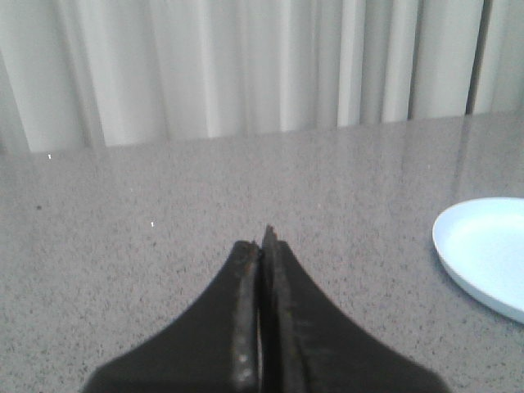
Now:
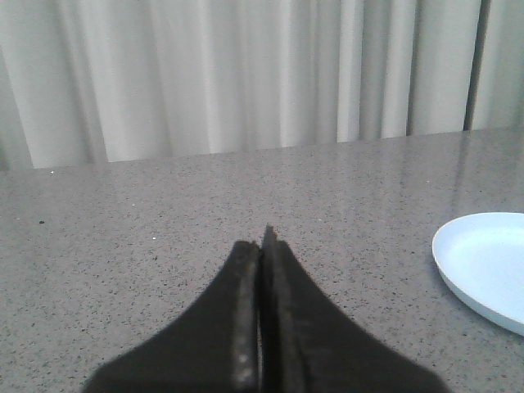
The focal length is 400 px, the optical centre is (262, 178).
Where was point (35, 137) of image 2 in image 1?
[31, 121]
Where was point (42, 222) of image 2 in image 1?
[39, 207]
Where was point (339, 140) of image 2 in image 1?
[339, 124]
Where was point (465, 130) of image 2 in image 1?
[467, 114]
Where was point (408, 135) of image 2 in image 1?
[409, 119]
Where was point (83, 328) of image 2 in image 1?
[82, 315]
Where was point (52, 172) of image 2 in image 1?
[49, 156]
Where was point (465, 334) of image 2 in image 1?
[465, 321]
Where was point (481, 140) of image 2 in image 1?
[483, 125]
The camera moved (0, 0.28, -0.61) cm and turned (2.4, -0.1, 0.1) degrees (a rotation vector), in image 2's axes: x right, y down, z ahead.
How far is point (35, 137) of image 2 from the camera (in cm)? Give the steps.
Match in image 1: (31, 121)
Lens distortion: small
With the camera's turn undone = (31, 121) rotated by (-2.4, 0.1, -0.1) degrees = (33, 138)
Parallax in x = 33 − 35 = -2 px, too small to triangulate
Depth by eye ≈ 68.6 cm
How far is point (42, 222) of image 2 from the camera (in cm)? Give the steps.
Match in image 1: (39, 207)
Lens distortion: small
With the camera's turn undone = (39, 207) rotated by (-2.4, 0.1, -0.1) degrees = (39, 224)
Parallax in x = 39 − 42 = -3 px, too small to triangulate
Depth by eye ≈ 52.4 cm
